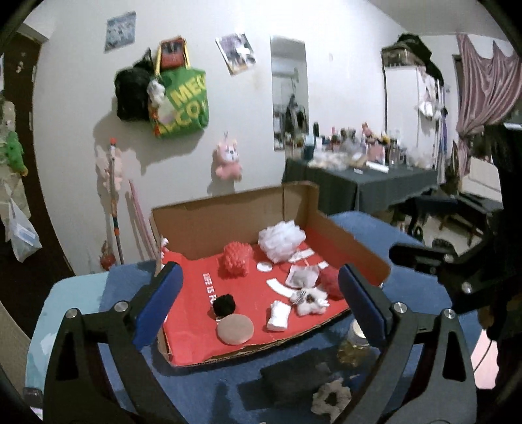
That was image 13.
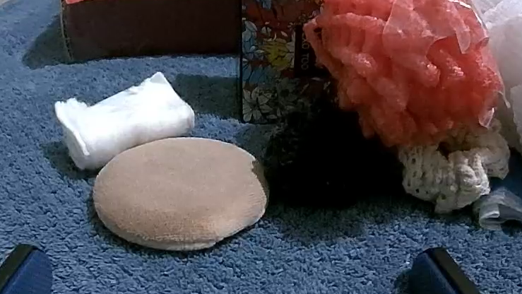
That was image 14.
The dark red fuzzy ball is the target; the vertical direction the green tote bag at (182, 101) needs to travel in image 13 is down.
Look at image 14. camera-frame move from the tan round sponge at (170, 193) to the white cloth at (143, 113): 1.4 centimetres left, 2.4 centimetres up and 3.3 centimetres forward
